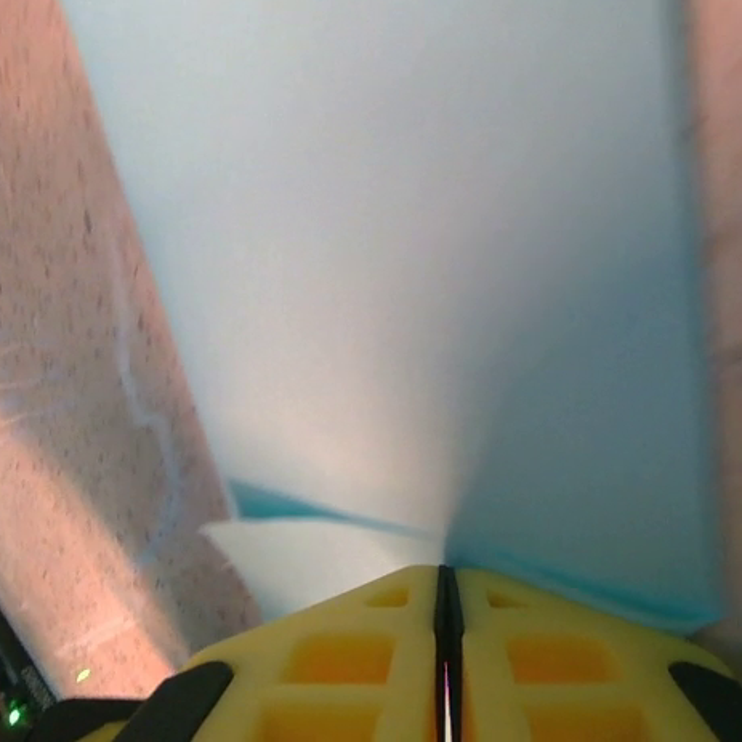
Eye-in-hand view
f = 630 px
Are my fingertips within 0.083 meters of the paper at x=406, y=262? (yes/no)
Yes
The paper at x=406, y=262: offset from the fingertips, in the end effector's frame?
Left 0.006 meters, up 0.047 meters and forward 0.013 meters
